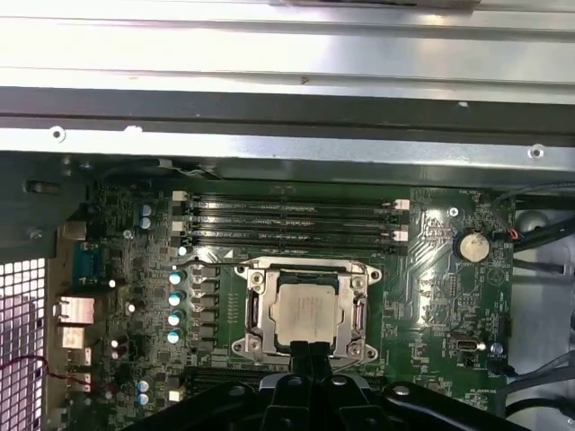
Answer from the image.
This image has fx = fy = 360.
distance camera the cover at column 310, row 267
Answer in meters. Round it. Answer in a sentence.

Along the camera's viewing axis, the cover at column 310, row 267 is 0.25 meters out.

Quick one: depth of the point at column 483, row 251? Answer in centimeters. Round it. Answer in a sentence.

The point at column 483, row 251 is at a depth of 24 centimeters.

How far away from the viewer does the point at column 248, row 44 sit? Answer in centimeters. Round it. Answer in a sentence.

The point at column 248, row 44 sits 28 centimeters from the camera.

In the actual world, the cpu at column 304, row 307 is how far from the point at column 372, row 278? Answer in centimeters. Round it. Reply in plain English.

Straight-line distance, the cpu at column 304, row 307 to the point at column 372, row 278: 5 centimeters.

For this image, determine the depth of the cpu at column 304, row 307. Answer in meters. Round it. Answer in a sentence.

Measured from the camera, the cpu at column 304, row 307 is 0.24 meters away.

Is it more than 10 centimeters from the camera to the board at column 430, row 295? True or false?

true

